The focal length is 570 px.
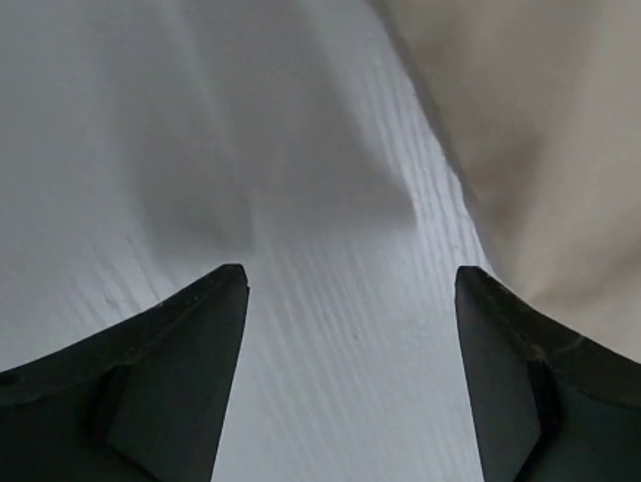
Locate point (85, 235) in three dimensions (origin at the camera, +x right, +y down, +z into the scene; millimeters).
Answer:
(-61, -2, 157)

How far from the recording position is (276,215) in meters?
0.161

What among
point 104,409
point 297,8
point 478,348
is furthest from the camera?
point 297,8

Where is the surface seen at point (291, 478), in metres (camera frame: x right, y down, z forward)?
(-0.010, 0.082, 0.202)

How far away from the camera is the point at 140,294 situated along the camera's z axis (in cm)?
16.6

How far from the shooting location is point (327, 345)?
0.596ft

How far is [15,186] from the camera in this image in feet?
0.491

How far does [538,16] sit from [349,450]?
15.2 centimetres

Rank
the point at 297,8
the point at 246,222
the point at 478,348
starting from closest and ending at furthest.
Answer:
the point at 478,348 → the point at 297,8 → the point at 246,222

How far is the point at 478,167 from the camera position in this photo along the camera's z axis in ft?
0.535

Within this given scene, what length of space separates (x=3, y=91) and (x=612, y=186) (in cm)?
17.0

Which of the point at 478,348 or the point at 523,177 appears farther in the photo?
the point at 523,177

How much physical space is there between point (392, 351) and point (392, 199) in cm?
5.3

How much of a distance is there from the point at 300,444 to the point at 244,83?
12.0cm

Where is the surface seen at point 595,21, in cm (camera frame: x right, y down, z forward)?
(7.6, -6.1, 14.9)

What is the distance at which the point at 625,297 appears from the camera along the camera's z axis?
19.1cm

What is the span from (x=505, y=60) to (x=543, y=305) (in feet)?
0.276

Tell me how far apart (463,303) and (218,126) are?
7.7 centimetres

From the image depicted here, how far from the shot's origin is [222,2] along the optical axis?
0.450ft

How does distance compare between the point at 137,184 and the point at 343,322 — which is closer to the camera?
the point at 137,184

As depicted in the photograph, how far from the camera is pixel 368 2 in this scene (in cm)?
14.1

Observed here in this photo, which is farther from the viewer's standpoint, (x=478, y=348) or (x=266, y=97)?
(x=266, y=97)

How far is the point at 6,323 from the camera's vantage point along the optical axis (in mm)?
165
